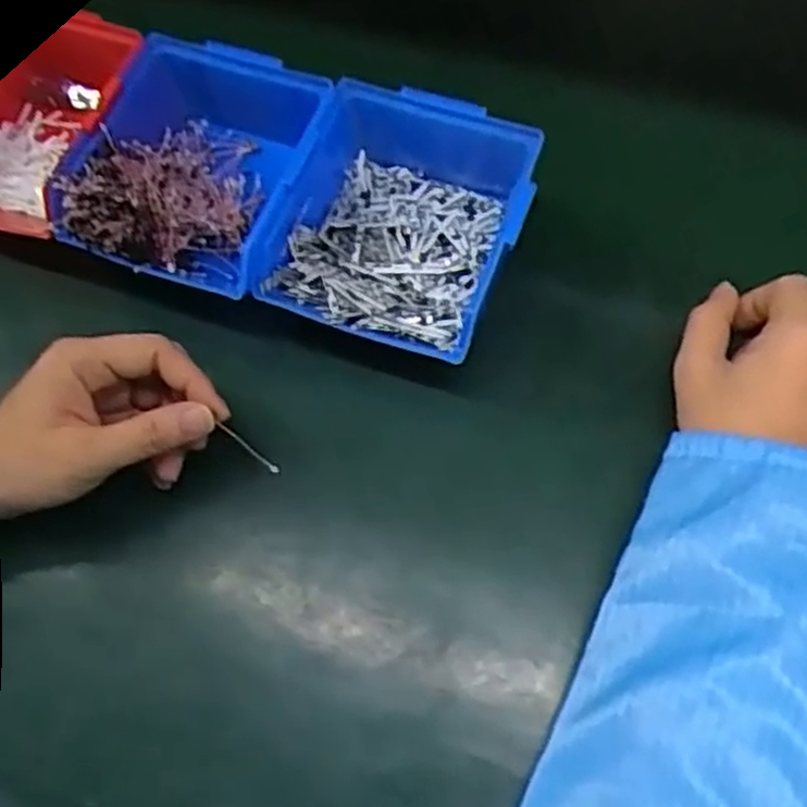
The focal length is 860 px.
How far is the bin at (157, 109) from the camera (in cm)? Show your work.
Edges: (232, 48), (137, 272)
True span ≈ 15.3 cm
Apparent span = sqrt((232 - 137)^2 + (272 - 48)^2) = 243 px
Depth = focal length * true span / apparent span = 860 * 15.3 / 243 = 54.1 cm
